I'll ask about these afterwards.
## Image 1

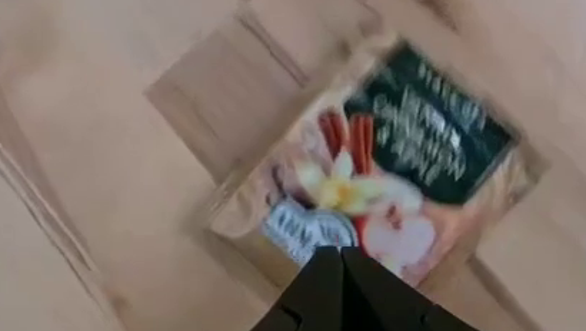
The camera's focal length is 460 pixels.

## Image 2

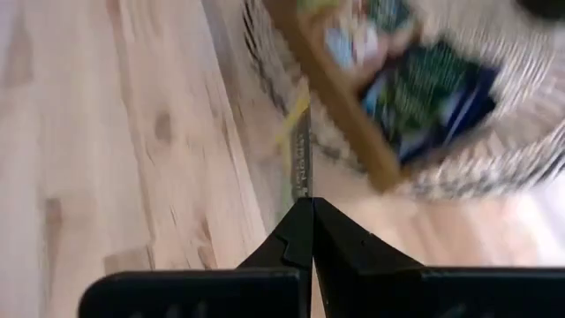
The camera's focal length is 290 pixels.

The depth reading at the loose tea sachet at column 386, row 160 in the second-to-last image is 13 cm.
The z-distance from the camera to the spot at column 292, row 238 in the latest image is 7 cm.
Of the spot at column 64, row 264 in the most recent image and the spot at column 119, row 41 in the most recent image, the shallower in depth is the spot at column 64, row 264 in the most recent image.
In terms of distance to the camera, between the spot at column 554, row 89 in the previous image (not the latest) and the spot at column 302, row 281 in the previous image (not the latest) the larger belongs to the spot at column 554, row 89 in the previous image (not the latest).
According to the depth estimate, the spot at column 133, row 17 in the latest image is 30 cm from the camera.
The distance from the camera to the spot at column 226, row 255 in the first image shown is 13 cm.
